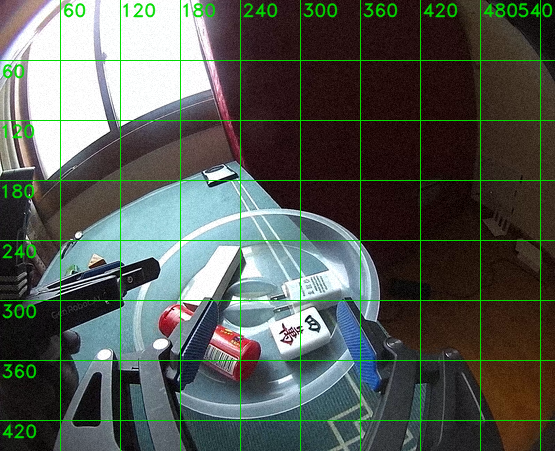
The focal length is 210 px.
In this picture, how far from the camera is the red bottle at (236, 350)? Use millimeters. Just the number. 134
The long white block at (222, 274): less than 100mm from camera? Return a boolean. false
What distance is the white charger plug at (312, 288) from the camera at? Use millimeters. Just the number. 175
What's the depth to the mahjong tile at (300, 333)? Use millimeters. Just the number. 146
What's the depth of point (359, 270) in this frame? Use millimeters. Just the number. 173
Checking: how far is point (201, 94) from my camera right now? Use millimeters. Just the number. 712
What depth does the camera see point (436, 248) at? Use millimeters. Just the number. 1045
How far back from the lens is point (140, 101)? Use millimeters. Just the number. 623
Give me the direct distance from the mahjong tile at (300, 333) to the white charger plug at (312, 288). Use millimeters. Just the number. 42
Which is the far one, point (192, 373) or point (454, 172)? point (454, 172)
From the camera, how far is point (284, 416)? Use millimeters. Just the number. 114
